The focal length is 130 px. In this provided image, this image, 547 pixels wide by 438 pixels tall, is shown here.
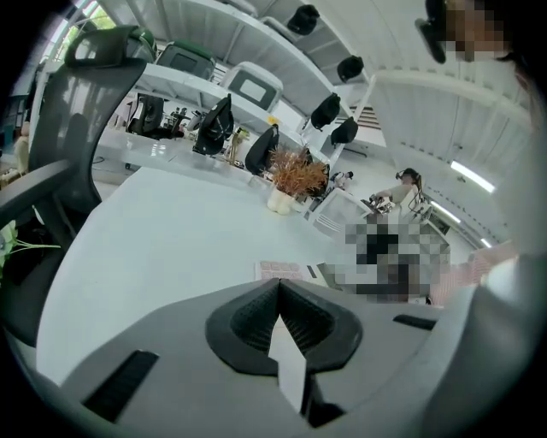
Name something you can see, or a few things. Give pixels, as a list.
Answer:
- calculator (286, 270)

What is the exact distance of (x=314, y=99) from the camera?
78.8 centimetres

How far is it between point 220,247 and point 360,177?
4.631 metres

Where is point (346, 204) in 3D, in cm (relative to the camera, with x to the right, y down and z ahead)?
(62.5, -11.6, 106.2)

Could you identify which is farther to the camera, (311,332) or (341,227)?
(341,227)

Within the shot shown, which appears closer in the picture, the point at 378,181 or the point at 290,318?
the point at 290,318

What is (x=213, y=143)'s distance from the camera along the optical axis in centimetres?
48.2

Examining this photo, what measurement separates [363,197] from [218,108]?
4.371m

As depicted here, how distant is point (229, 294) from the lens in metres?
0.076

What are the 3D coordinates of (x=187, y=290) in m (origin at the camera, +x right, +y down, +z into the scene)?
(-0.101, 0.084, 0.119)

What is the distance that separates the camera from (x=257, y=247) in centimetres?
25.8

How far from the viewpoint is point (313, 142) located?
1.158 metres

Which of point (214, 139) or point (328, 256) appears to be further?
point (214, 139)

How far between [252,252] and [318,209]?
1.026 m

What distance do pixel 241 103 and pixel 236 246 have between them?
0.613 metres

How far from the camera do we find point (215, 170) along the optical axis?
2.350ft

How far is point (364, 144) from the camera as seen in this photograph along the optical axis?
3.109m

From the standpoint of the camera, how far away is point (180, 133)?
113.9 cm
